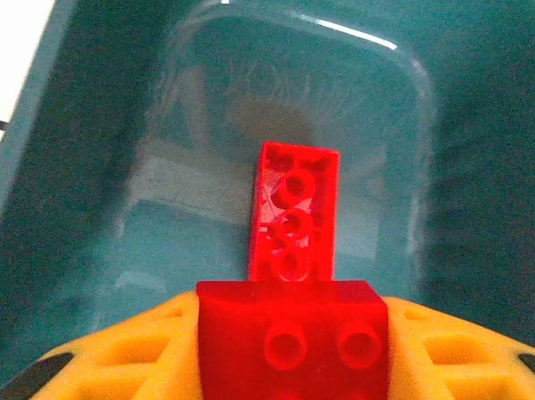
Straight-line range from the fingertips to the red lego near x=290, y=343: 2.0 centimeters.
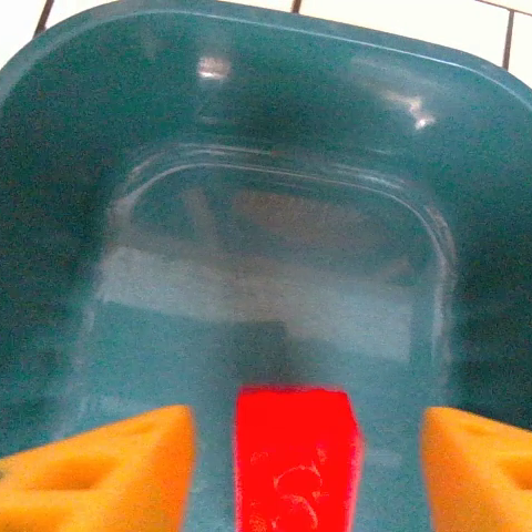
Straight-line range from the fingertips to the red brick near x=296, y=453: 2.7 centimeters.
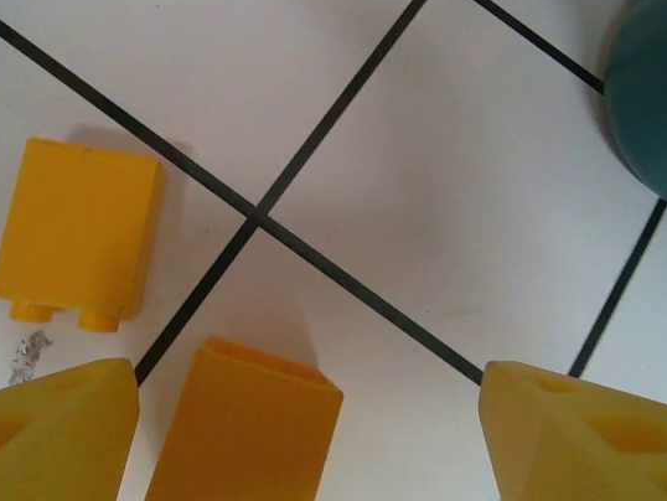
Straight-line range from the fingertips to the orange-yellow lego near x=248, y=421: 1.5 centimeters.
